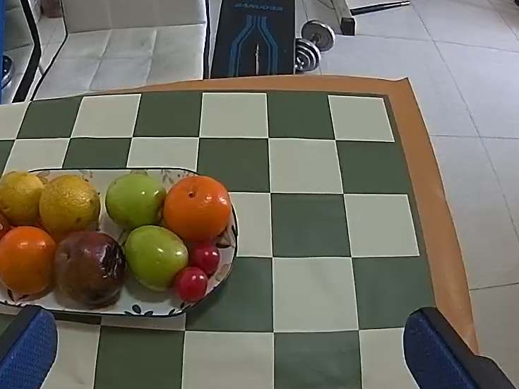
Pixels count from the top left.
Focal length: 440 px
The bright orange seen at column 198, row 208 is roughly 0.060 m across.
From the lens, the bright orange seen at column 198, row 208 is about 0.378 m away.
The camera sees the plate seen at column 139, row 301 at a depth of 0.378 m.
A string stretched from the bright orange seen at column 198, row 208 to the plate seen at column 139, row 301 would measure 0.100 m.
